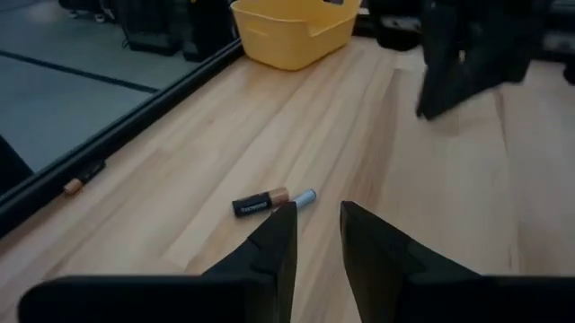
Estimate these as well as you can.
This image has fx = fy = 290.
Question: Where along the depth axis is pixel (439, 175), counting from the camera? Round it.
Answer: 11 inches.

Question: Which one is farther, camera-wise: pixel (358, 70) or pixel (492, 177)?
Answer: Pixel (358, 70).

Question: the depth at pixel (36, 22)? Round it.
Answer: 125 inches.

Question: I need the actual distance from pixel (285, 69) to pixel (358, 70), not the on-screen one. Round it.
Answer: 4 inches.

